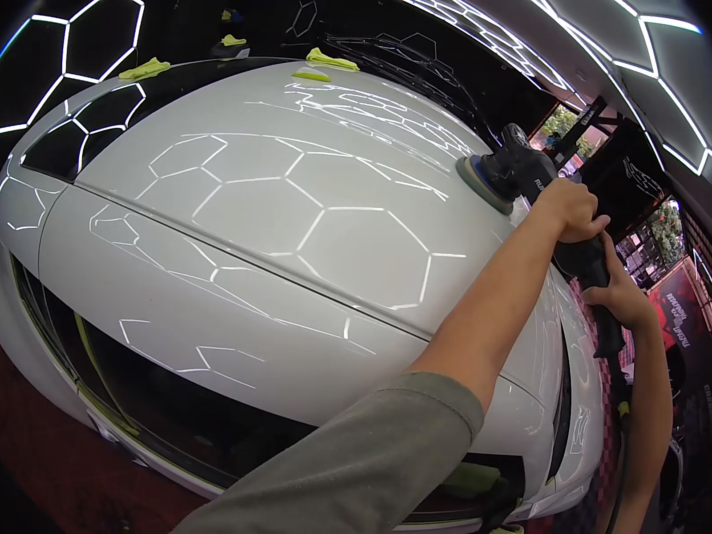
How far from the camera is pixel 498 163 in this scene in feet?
1.306

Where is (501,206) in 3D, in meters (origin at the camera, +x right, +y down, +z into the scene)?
(0.254, -0.109, 0.423)

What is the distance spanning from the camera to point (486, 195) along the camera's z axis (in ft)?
1.354

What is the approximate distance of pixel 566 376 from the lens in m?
0.891

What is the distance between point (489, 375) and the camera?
14.9cm

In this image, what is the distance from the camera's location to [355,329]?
0.874 ft

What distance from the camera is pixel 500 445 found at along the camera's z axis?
24.9 centimetres

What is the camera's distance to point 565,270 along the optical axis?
31.1 centimetres

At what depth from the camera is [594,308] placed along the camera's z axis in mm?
256

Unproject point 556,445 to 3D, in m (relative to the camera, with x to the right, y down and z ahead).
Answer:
(0.734, 0.643, 0.628)

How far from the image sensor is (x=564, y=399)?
0.782 metres
